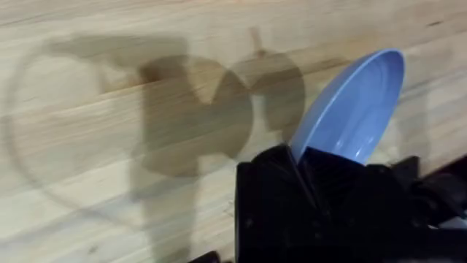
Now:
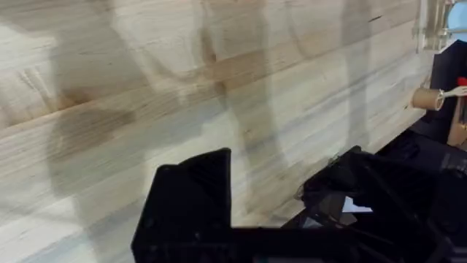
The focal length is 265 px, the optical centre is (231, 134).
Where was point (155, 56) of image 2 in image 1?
[212, 48]
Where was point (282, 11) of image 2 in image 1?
[329, 14]
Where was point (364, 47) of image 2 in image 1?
[421, 52]
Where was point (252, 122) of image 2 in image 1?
[297, 115]
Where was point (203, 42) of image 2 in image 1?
[254, 39]
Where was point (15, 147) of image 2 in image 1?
[106, 110]
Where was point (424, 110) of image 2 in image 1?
out of view
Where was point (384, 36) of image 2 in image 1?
[446, 41]
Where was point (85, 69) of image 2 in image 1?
[160, 54]
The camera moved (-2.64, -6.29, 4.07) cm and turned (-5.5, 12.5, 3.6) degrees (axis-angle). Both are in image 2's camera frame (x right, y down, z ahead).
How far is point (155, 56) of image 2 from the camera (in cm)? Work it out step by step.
In image 1: (212, 48)
Lens distortion: small
Without the rotation = (212, 48) rotated by (5.5, -12.5, -3.6) degrees = (143, 18)
Parallax in y = 18 − 56 = -38 px
Pixels from centre = 18 − 134 = -116 px
Depth = (focal length × move down − pixels from centre × move ahead) / parallax = (265 × (-6.29) − (-116) × 4.07) / (-38) = (-1666.85 − (-472.12)) / (-38) = -1194.73 / (-38) = 31.4 cm
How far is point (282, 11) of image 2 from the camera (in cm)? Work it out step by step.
In image 1: (329, 14)
Lens distortion: small
Without the rotation = (329, 14) rotated by (5.5, -12.5, -3.6) degrees = (262, -15)
Parallax in y = -15 − 11 = -26 px
Pixels from centre = -15 − 134 = -149 px
Depth = (focal length × move down − pixels from centre × move ahead) / parallax = (265 × (-6.29) − (-149) × 4.07) / (-26) = (-1666.85 − (-606.43)) / (-26) = -1060.42 / (-26) = 40.8 cm
